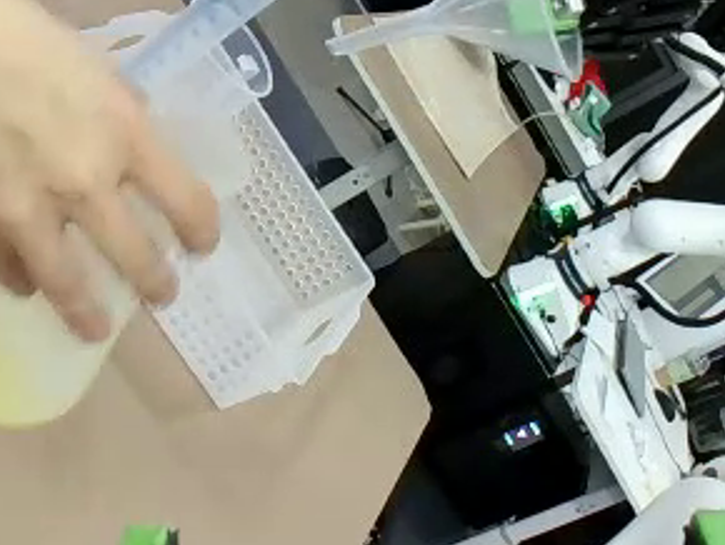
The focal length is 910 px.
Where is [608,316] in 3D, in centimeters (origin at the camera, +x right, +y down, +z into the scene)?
(62.6, 11.1, 224.3)

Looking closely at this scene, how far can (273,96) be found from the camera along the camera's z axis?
3.219 metres

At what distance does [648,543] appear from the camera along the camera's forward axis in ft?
2.471

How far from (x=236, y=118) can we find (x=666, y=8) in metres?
0.409

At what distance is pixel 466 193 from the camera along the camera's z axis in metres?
1.841

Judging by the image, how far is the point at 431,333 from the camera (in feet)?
6.702

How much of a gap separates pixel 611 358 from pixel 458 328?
1.324 ft

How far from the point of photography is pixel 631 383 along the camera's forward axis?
7.178 feet

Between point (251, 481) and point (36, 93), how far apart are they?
39.9 centimetres

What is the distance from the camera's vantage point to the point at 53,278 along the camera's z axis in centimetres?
30.9

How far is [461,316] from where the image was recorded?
1990mm

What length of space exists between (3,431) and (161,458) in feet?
0.407

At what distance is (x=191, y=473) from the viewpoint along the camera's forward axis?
0.583 m

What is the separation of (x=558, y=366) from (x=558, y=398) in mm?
833

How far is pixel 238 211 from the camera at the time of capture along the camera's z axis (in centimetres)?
79.8

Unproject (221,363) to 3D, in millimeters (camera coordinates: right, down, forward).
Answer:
(-100, 64, 629)

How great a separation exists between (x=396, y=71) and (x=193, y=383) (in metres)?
1.287

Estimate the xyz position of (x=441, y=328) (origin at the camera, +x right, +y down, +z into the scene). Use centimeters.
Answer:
(17.6, 12.7, 202.8)
